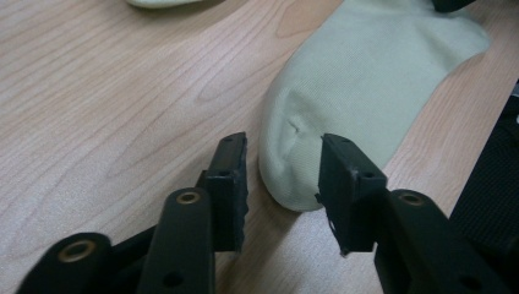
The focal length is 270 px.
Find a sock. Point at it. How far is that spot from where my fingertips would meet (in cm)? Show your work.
Where the fingertips would meet: pixel (282, 164), depth ~ 11.4 cm
Sock: pixel (354, 85), depth ~ 13.7 cm
Ahead = object depth - fingertip depth = 13.7 - 11.4 = 2.3 cm
Right of the fingertips ~ 4.0 cm
Down from the fingertips ~ -4.0 cm
Straight-line distance = sqrt(ahead**2 + right**2 + down**2) = sqrt(2.3**2 + 4.0**2 + (-4.0)**2) = 6.1 cm
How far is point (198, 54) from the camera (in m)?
0.133
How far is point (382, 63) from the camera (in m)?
0.150
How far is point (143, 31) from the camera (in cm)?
13.2
